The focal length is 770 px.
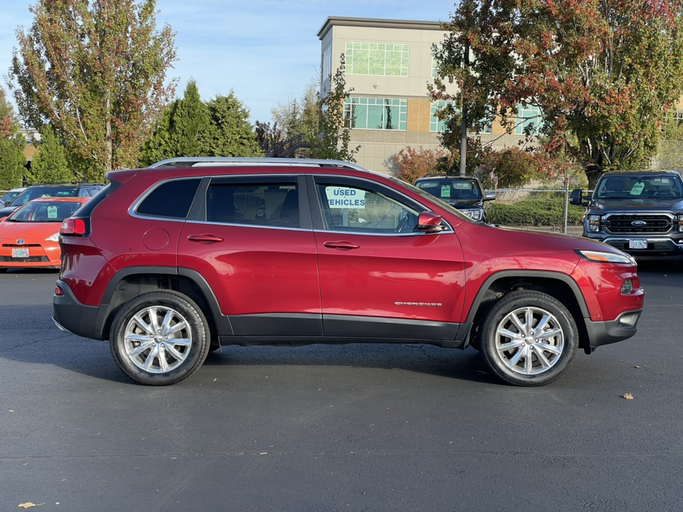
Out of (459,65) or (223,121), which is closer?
(459,65)

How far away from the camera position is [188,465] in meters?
4.62

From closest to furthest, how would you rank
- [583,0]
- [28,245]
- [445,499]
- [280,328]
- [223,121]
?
[445,499] → [280,328] → [28,245] → [583,0] → [223,121]

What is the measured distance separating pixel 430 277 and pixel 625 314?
171 centimetres

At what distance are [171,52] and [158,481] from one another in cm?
2483

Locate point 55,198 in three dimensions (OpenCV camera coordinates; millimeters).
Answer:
(-6244, -1267, 16734)

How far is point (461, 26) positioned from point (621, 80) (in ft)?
16.2

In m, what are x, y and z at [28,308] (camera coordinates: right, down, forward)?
(-4.30, 0.72, 10.50)

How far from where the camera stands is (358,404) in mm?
5910

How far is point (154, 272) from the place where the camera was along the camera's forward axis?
6.34m

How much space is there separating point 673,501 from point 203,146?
29082 millimetres

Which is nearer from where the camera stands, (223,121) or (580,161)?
(580,161)

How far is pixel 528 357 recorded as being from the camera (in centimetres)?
633

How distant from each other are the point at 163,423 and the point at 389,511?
2118 mm

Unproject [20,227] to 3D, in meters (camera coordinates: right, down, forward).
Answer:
(-6.38, -0.57, 15.20)

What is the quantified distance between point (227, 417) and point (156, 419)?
19.8 inches

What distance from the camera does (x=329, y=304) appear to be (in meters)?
6.26

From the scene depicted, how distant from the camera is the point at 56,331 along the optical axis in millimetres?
8867

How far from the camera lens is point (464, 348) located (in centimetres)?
644

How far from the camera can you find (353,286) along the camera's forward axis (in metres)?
6.23

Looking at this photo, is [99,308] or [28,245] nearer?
[99,308]

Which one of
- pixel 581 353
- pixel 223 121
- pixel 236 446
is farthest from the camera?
pixel 223 121

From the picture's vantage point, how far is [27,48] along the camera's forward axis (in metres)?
27.5
